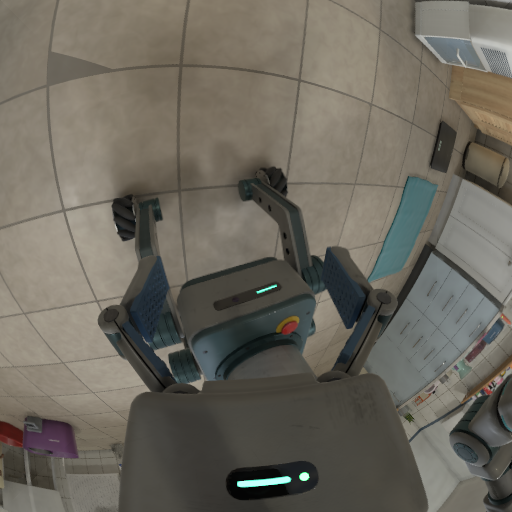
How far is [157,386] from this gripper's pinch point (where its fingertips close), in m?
0.084

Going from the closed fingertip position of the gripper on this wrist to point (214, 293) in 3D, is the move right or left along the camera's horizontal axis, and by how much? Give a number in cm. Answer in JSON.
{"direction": "left", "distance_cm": 6.4}

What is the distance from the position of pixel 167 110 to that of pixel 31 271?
0.622 metres

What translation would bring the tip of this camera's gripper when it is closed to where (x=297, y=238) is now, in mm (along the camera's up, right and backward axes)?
(42, 91, -327)

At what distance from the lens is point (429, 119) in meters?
0.800

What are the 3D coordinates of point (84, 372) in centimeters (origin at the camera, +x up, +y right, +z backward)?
(-55.1, -81.1, -78.2)

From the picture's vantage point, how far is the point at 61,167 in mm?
394

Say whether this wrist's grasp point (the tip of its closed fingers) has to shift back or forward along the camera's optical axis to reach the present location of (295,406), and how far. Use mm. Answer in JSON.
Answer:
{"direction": "back", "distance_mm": 90}

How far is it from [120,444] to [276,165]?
8.652 feet

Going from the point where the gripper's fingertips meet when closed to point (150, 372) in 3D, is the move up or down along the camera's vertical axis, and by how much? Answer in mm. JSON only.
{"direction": "down", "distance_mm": 33}

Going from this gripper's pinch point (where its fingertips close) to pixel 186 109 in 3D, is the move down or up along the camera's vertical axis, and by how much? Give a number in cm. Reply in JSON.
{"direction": "up", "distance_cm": 36.1}

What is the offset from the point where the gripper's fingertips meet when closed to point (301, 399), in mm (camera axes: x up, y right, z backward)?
(-28, 18, 88)

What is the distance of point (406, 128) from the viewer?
0.775m

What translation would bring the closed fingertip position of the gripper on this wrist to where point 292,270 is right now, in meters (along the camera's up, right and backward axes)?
(-0.021, 0.076, -0.301)

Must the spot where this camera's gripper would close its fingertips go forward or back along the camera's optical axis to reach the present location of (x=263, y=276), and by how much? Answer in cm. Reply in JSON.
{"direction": "forward", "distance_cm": 28.3}

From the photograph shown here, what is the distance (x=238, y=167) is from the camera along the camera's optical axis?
612 millimetres

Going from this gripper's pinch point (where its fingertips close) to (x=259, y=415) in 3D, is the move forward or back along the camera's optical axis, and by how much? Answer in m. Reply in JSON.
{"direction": "back", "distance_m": 0.091}

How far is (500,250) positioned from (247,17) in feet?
5.979

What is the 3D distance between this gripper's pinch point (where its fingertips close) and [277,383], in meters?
0.085

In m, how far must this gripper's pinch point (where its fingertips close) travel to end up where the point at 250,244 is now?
0.650
